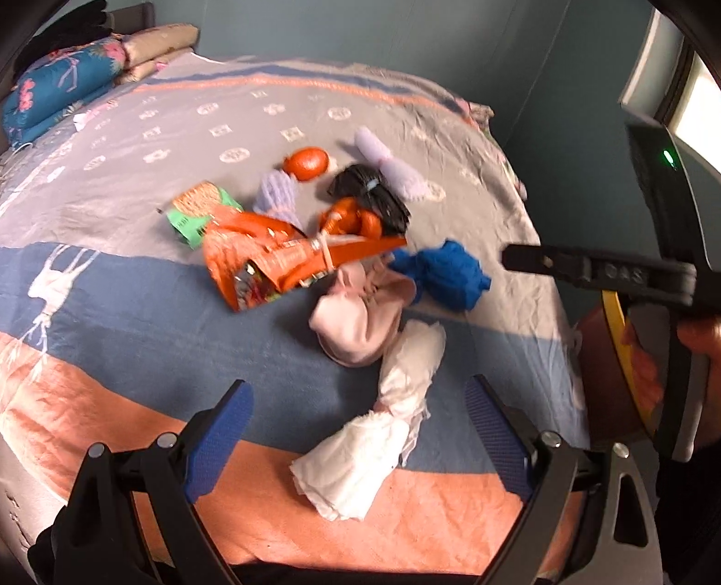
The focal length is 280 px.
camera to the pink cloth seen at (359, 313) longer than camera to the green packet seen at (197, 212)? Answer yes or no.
no
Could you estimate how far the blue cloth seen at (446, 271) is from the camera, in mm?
238 millimeters from the camera.
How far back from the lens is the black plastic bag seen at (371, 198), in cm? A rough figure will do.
It's roughly 28 centimeters from the lens.
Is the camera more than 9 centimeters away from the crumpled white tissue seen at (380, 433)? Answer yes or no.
yes
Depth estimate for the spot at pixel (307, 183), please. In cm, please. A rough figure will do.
The depth is 34 centimeters.
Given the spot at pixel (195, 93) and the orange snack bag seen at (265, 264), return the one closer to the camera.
The orange snack bag seen at (265, 264) is closer.
